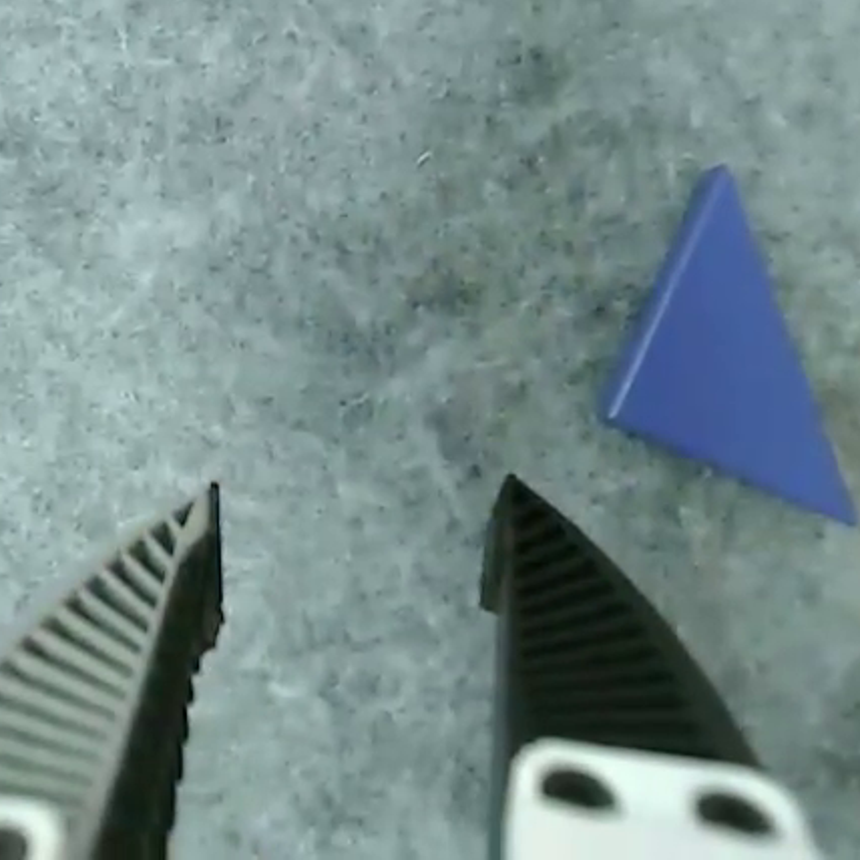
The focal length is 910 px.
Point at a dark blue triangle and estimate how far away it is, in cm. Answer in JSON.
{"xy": [726, 348], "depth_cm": 16.3}
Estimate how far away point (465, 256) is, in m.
0.167
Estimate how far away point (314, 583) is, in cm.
17.0
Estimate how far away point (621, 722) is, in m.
0.089
